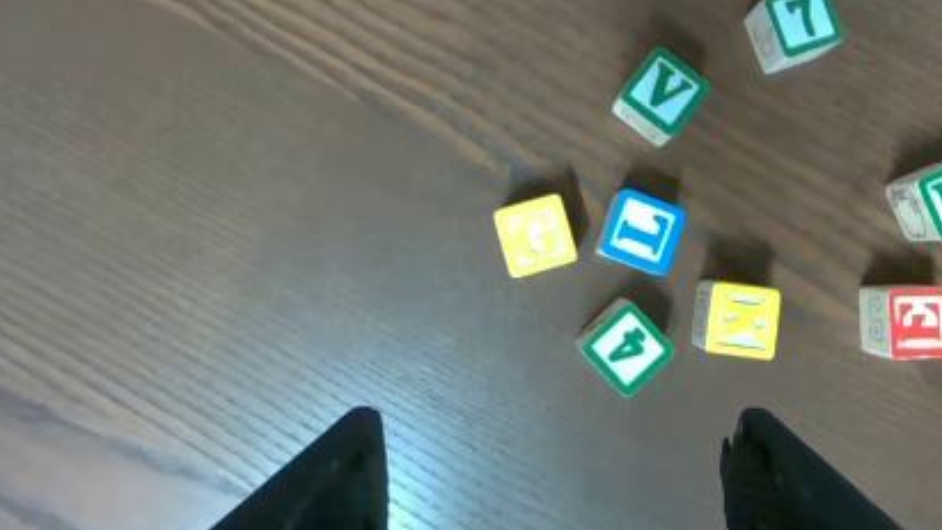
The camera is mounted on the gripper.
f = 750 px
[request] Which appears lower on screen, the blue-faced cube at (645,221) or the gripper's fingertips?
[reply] the gripper's fingertips
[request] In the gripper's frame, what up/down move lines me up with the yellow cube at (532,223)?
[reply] down 8.3cm
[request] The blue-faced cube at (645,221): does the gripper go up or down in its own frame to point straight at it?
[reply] down
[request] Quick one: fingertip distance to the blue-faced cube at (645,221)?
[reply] about 23.3cm
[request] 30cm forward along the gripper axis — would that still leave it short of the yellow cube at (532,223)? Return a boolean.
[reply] false
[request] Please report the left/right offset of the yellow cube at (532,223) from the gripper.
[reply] left 0.8cm
